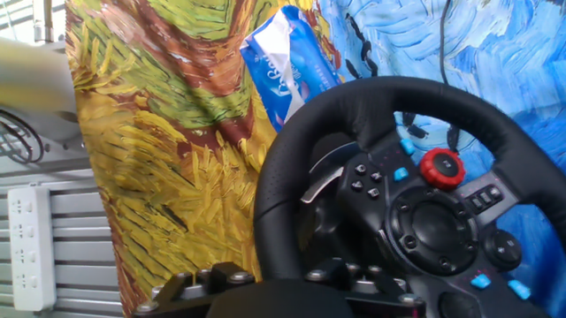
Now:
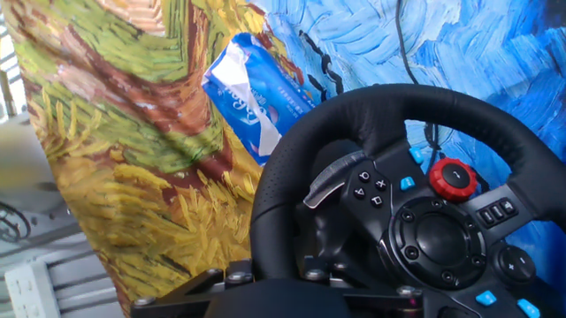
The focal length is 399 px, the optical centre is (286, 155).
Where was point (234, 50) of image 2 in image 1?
[281, 20]
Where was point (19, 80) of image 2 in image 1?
[63, 10]
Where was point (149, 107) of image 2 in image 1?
[184, 60]
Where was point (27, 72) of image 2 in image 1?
[72, 4]
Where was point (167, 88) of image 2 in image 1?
[204, 46]
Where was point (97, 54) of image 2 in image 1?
[145, 0]
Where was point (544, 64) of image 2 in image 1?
out of view
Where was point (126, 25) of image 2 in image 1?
out of view
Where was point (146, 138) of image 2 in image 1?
[173, 90]
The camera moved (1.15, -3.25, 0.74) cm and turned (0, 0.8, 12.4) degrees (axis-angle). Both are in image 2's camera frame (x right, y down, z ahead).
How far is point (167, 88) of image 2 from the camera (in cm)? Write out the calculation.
Match in image 1: (204, 46)
Lens distortion: small
Corrected for the turn = (204, 46) rotated by (0, -0.8, -12.4) degrees = (177, 66)
Disparity in y = 66 - 88 = -22 px
Pixels from centre = 66 - 155 = -89 px
Depth = (focal length * move down - pixels from centre * move ahead) / disparity = (399 * (-3.25) - (-89) * 0.74) / (-22) = (-1296.75 - (-65.86)) / (-22) = -1230.89 / (-22) = 55.9 cm
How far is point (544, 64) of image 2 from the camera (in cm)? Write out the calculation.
Match in image 1: out of view, so can't triangulate
Depth by eye ~ 37.5 cm
